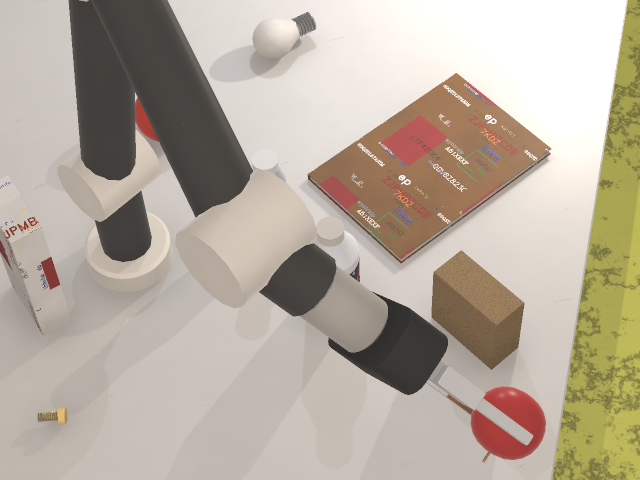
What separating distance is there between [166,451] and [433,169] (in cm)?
47.1

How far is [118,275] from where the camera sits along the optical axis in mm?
1619

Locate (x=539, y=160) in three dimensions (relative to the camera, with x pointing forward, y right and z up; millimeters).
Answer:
(1735, 264, 96)

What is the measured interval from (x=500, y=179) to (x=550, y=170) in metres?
0.066

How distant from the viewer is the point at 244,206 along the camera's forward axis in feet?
3.586

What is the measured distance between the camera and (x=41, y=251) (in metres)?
1.506

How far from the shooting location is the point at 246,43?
6.130 feet

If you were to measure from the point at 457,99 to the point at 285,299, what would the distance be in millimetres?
724

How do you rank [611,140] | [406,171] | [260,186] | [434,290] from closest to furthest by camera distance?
[260,186] < [434,290] < [406,171] < [611,140]

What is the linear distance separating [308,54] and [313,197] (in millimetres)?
232

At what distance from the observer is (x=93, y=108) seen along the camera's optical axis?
138.8 cm

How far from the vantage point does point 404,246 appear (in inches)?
65.21

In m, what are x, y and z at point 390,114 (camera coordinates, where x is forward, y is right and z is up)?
(1.788, 0.087, 0.155)

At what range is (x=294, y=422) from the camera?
1.538 metres

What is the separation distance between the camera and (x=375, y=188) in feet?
5.602

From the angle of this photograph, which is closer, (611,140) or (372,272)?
(372,272)

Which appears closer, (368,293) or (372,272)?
(368,293)

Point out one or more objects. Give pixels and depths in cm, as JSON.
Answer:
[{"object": "bulb", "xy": [281, 34], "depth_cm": 181.2}, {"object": "box", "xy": [30, 261], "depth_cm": 150.8}]
